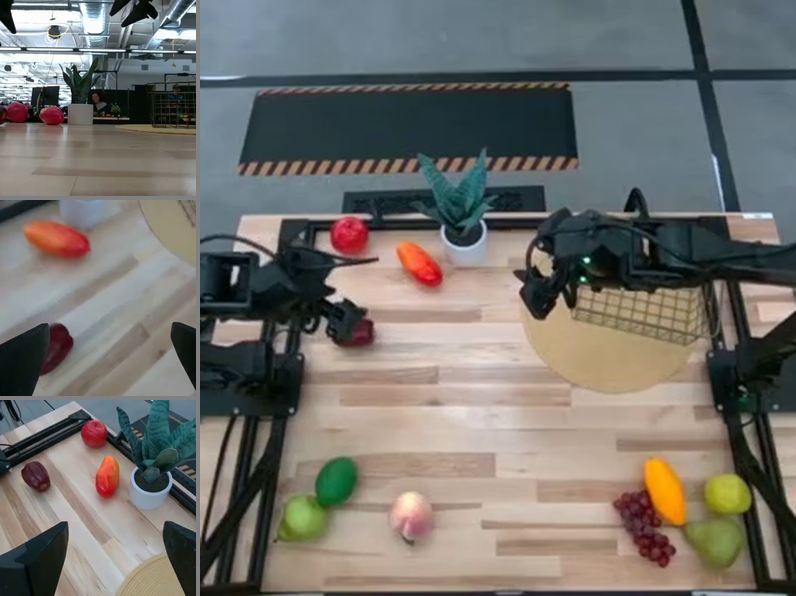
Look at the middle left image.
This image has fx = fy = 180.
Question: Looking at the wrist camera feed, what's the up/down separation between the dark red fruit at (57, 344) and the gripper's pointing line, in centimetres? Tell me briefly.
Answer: 9.8 cm down in the tool frame.

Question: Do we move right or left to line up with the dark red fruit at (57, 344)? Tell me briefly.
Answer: Should be left.

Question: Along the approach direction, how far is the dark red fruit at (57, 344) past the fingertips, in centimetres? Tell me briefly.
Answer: Around 13.1 cm to go.

